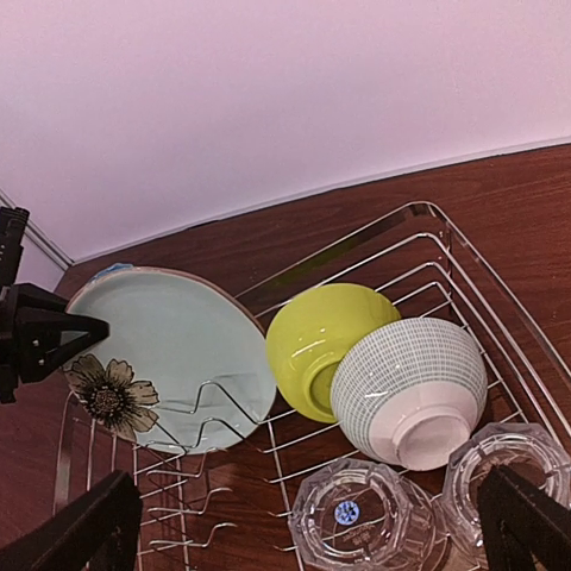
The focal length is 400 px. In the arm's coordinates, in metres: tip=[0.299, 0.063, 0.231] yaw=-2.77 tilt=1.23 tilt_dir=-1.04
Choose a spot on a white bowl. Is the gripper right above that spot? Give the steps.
White bowl: at (408, 391)
Going straight down, the gripper lands at: (408, 542)
Error right in the picture ≈ 0.011 m
Error up in the picture ≈ 0.086 m
Picture right, in the arm's axes = (cos(yaw), sin(yaw)) = (cos(-2.77), sin(-2.77)) = (-0.932, -0.363)
Picture up, in the arm's axes = (-sin(yaw), cos(yaw)) = (0.363, -0.932)
Move = error right × picture right + error up × picture up = 0.011 × (-0.932, -0.363) + 0.086 × (0.363, -0.932) = (0.021, -0.084) m
Goal = tip + move = (0.299, 0.063) + (0.021, -0.084) = (0.320, -0.021) m
Distance to move = √(0.021² + (-0.084)²) = 0.087 m
Lined up (within 0.02 m)? 0.087 ≥ 0.02, so no
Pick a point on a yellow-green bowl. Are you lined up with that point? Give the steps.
Yellow-green bowl: at (324, 321)
Going straight down, the gripper lands at: (408, 542)
Error right in the picture ≈ -0.036 m
Error up in the picture ≈ 0.150 m
Picture right, in the arm's axes = (cos(yaw), sin(yaw)) = (cos(-2.77), sin(-2.77)) = (-0.932, -0.363)
Picture up, in the arm's axes = (-sin(yaw), cos(yaw)) = (0.363, -0.932)
Move = error right × picture right + error up × picture up = -0.036 × (-0.932, -0.363) + 0.150 × (0.363, -0.932) = (0.088, -0.127) m
Goal = tip + move = (0.299, 0.063) + (0.088, -0.127) = (0.387, -0.064) m
Distance to move = √(0.088² + (-0.127)²) = 0.155 m
Lined up (within 0.02 m)? 0.155 ≥ 0.02, so no
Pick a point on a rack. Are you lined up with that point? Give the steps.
Rack: at (236, 493)
Going straight down, the gripper lands at: (408, 542)
Error right in the picture ≈ -0.178 m
Error up in the picture ≈ 0.076 m
Picture right, in the arm's axes = (cos(yaw), sin(yaw)) = (cos(-2.77), sin(-2.77)) = (-0.932, -0.363)
Picture up, in the arm's axes = (-sin(yaw), cos(yaw)) = (0.363, -0.932)
Move = error right × picture right + error up × picture up = -0.178 × (-0.932, -0.363) + 0.076 × (0.363, -0.932) = (0.193, -0.006) m
Goal = tip + move = (0.299, 0.063) + (0.193, -0.006) = (0.492, 0.057) m
Distance to move = √(0.193² + (-0.006)²) = 0.193 m
Lined up (within 0.02 m)? 0.193 ≥ 0.02, so no
